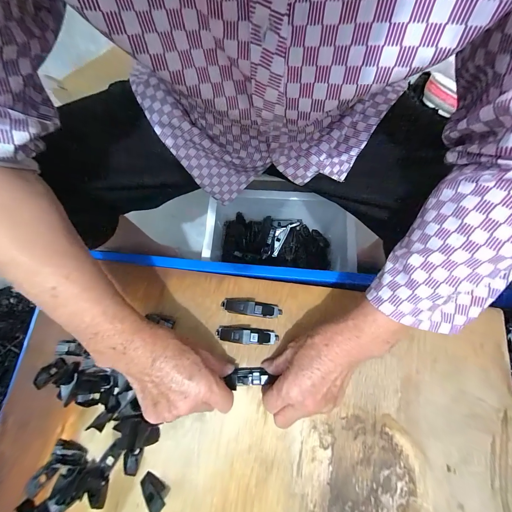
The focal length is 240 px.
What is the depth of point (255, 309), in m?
0.320
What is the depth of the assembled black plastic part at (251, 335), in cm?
31.8
